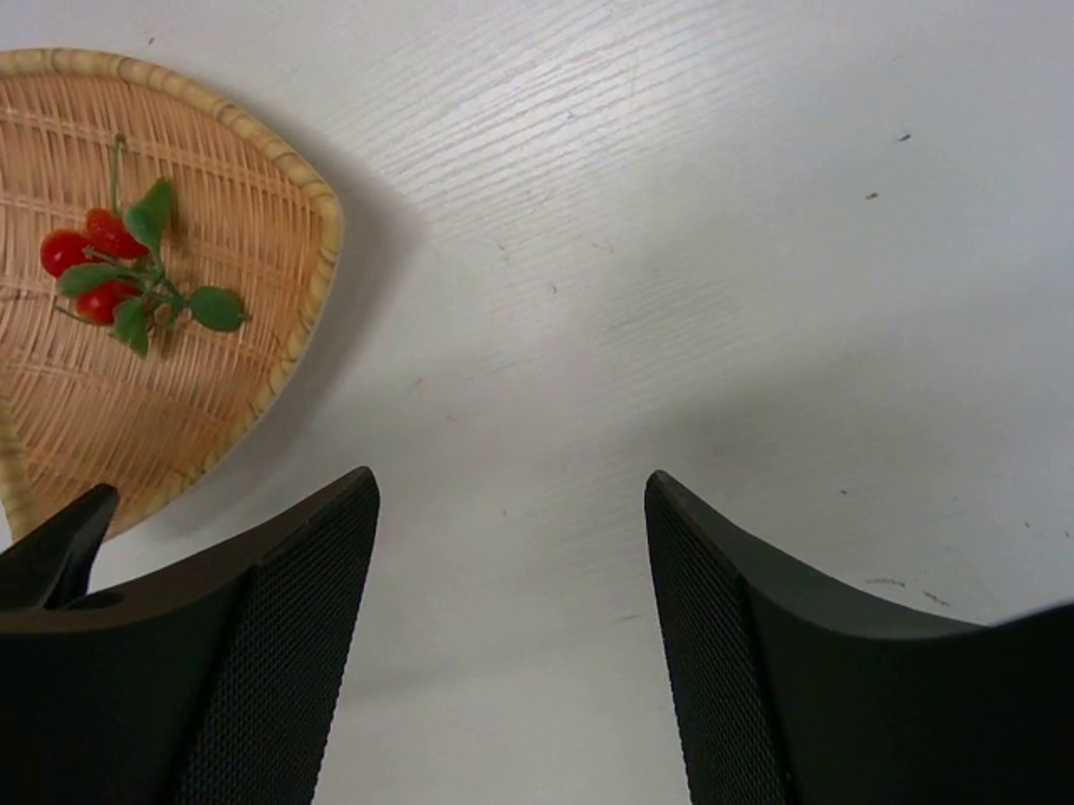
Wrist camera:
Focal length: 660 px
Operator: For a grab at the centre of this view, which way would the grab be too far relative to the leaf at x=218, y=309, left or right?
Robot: right
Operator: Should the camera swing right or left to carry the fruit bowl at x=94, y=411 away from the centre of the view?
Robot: right
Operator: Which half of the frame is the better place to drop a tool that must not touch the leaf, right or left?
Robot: right
